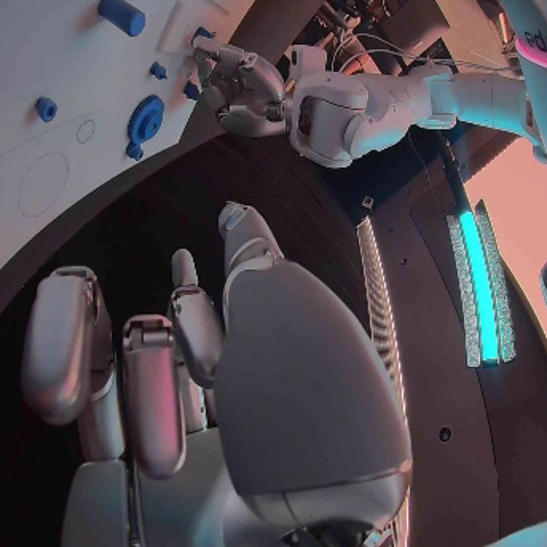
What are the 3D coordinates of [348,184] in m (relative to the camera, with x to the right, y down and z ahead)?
(0.982, -0.932, 2.650)

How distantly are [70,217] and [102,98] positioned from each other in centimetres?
14.9

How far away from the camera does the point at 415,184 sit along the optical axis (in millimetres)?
2303

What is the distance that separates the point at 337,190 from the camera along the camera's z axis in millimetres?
2702

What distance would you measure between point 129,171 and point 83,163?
13.5cm

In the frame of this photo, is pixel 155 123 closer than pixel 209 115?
Yes

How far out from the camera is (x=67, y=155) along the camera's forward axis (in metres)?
0.143

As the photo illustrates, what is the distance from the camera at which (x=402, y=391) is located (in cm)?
120.6

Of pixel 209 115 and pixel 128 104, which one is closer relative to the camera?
pixel 128 104

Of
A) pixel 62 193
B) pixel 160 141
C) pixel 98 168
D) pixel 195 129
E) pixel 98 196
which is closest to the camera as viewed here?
pixel 62 193

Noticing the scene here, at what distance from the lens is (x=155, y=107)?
0.746ft

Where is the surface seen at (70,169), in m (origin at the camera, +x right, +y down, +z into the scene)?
(-0.215, -0.100, 0.158)

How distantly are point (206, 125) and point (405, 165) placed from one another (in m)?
2.810

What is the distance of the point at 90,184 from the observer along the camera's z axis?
0.206 m

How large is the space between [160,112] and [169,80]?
4.0 centimetres

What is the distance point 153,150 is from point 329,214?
214.3 centimetres

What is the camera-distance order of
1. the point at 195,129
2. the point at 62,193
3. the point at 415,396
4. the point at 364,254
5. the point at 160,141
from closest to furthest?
the point at 62,193, the point at 160,141, the point at 195,129, the point at 415,396, the point at 364,254

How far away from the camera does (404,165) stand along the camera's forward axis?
95.02 inches

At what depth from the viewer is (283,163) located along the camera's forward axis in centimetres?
204.0

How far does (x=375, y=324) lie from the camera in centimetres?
172.4

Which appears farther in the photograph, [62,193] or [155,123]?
[155,123]

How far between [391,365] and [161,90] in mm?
1696

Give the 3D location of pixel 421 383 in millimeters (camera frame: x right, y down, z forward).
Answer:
(985, 538, 1149)
